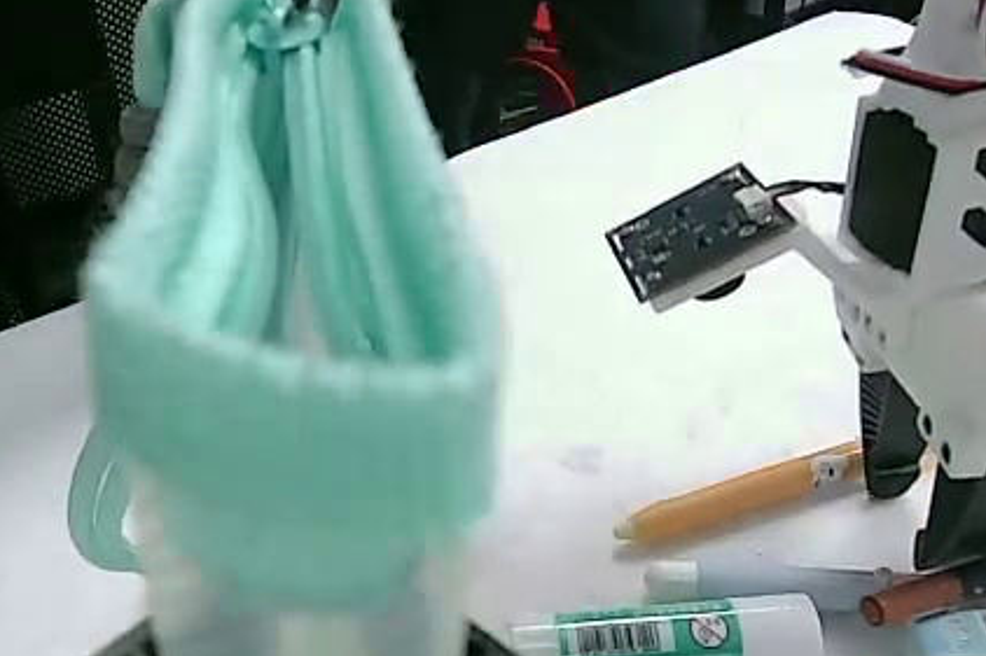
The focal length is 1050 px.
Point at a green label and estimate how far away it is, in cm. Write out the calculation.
Location: (655, 643)
Endpoints: (559, 650), (738, 636)
Apparent size = sqrt((738 - 559)**2 + (650 - 636)**2) = 180 px
Actual size ~ 4.7 cm
Distance from the camera = focal length * actual size / apparent size = 1050 * 4.7 / 180 = 27.4 cm
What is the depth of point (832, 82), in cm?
57.2
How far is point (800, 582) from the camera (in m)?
0.298
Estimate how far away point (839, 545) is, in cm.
31.3
